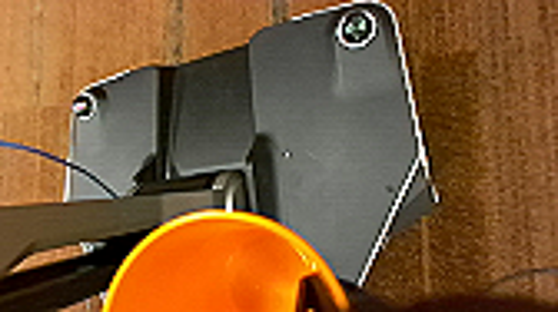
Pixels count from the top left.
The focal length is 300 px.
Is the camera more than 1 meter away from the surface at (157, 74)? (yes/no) no
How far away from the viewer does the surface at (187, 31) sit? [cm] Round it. I'd estimate 86 centimeters.
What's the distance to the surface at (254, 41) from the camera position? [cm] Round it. 50 centimeters or so.
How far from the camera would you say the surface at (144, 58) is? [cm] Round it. The surface at (144, 58) sits about 91 centimeters away.
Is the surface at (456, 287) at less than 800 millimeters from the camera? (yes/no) yes
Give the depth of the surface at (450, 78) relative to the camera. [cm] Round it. Close to 64 centimeters.
